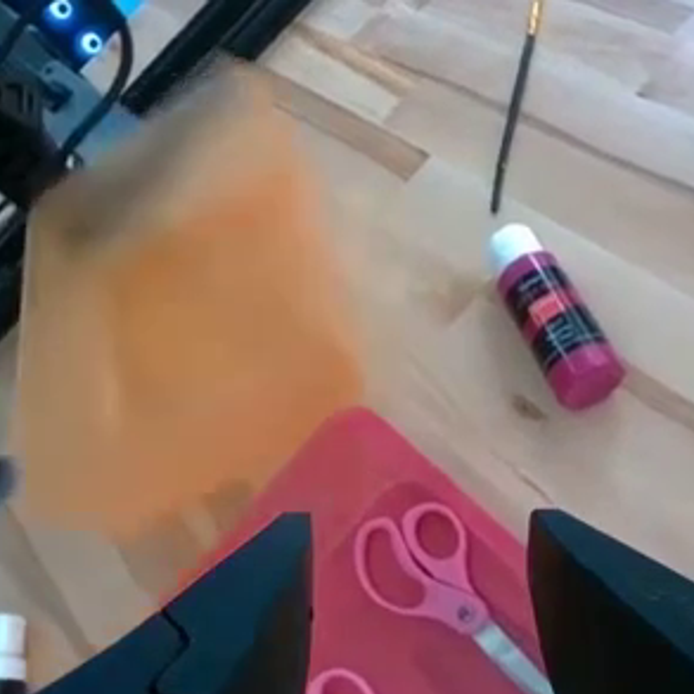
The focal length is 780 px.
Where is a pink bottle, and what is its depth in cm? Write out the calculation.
Location: (560, 328)
Edges: (521, 331), (579, 298)
Apparent size = sqrt((579 - 521)^2 + (331 - 298)^2) = 67 px
Physical size ≈ 3.0 cm
Depth = focal length * physical size / apparent size = 780 * 3.0 / 67 = 34.9 cm
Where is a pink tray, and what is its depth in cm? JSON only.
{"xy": [358, 474], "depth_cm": 38.1}
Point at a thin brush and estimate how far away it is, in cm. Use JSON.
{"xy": [527, 48], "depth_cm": 47.9}
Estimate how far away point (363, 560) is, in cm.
38.3
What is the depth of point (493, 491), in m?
0.375
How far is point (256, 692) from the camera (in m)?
0.068
